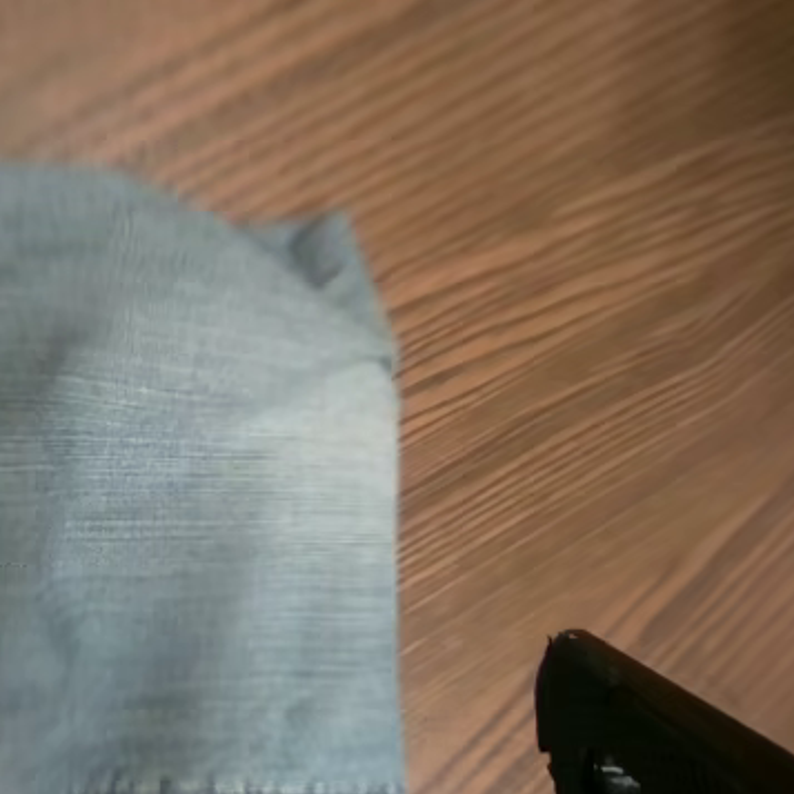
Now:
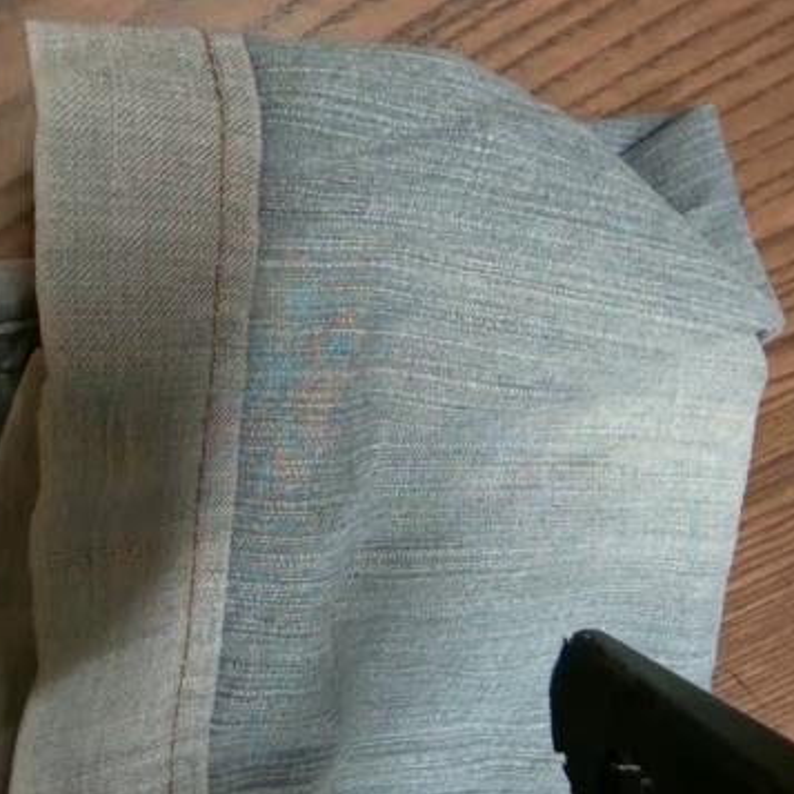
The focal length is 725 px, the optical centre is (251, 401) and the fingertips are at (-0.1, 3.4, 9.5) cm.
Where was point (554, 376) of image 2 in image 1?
[209, 385]
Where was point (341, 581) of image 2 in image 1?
[56, 543]
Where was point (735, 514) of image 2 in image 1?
[390, 499]
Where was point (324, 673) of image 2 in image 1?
[49, 620]
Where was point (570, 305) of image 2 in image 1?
[214, 334]
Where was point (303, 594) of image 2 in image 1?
[25, 550]
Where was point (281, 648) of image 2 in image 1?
[9, 594]
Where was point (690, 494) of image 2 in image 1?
[349, 482]
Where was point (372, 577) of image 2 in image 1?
[82, 540]
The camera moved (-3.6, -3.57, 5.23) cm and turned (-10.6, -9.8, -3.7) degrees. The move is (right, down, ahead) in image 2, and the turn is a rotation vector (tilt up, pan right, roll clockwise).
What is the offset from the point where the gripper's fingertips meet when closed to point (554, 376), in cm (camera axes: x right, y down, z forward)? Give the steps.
In image 1: (209, 385)
Lens distortion: small
Corrected for the turn = (209, 385) rotated by (10.6, 9.8, 3.7) degrees = (340, 249)
Shift in x = 340 − 554 = -214 px
Pixels from centre = 340 − 251 = 89 px
Depth = (focal length × move right − pixels from centre × move ahead) ÷ shift = (725 × (-3.6) − 89 × 5.23) ÷ (-214) = (-2610 − 465.47) ÷ (-214) = -3075.47 ÷ (-214) = 14.4 cm
Right of the camera = (x − centre x) × depth ÷ focal length = (554 − 251) × 14.4 ÷ 725 = 6.0 cm
Down from the camera = (y − centre y) × depth ÷ focal length = (376 − 401) × 14.4 ÷ 725 = -0.5 cm
Offset = (right, down, depth) − fingertips = (6.0, -0.5, 14.4) − (-0.1, 3.4, 9.5) = (6.1, -3.9, 4.9) cm
Between the fingers? no
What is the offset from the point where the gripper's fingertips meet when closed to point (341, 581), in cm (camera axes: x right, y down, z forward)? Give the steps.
In image 1: (56, 543)
Lens distortion: small
Corrected for the turn = (56, 543) rotated by (10.6, 9.8, 3.7) degrees = (183, 396)
Shift in y = 396 − 581 = -185 px
Pixels from centre = 396 − 401 = -5 px
Depth = (focal length × move down − pixels from centre × move ahead) ÷ shift = (725 × (-3.57) − (-5) × 5.23) ÷ (-185) = (-2588.25 − (-26.15)) ÷ (-185) = -2562.1 ÷ (-185) = 13.8 cm
Right of the camera = (x − centre x) × depth ÷ focal length = (341 − 251) × 13.8 ÷ 725 = 1.7 cm
Down from the camera = (y − centre y) × depth ÷ focal length = (581 − 401) × 13.8 ÷ 725 = 3.4 cm
Offset = (right, down, depth) − fingertips = (1.7, 3.4, 13.8) − (-0.1, 3.4, 9.5) = (1.8, 0.0, 4.3) cm
Between the fingers? no
